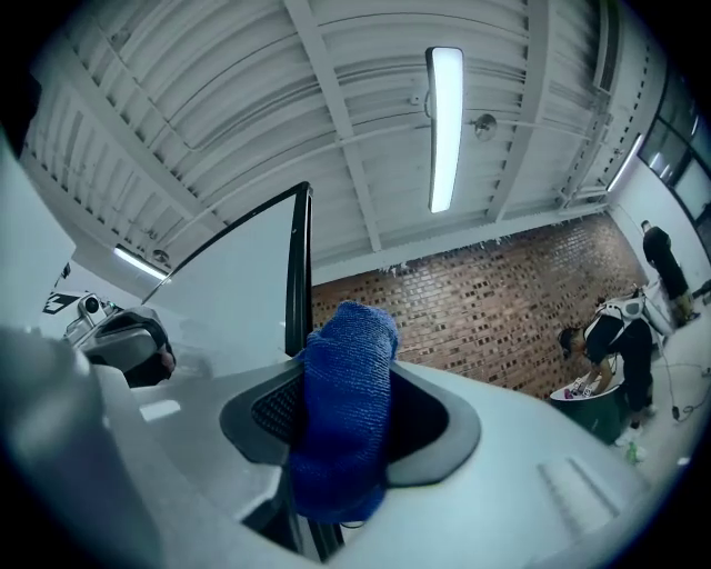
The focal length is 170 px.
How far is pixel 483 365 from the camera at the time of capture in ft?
3.709

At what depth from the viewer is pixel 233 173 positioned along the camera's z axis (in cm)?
102.6

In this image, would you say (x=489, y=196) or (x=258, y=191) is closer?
(x=258, y=191)

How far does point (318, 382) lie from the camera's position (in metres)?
0.077

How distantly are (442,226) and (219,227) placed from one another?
238.1cm

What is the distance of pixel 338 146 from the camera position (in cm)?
86.4

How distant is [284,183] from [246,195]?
1.191 ft

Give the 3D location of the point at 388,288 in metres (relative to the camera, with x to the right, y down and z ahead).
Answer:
(0.364, 0.062, 1.644)

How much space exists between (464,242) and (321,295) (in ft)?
5.459

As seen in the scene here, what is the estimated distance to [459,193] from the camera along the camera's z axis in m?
1.440

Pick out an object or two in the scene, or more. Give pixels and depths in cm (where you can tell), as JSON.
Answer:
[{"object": "brick wall", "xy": [501, 311], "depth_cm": 124.6}, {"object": "cloth", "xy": [344, 411]}]

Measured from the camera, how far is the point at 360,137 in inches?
32.39

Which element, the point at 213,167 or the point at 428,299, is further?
the point at 428,299

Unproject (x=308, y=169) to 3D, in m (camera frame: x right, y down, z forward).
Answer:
(-0.333, -0.870, 1.140)

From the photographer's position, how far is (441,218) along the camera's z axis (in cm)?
171.4

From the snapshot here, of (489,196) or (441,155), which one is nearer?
(441,155)

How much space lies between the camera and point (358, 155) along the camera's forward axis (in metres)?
1.008

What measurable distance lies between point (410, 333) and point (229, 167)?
2.029 meters
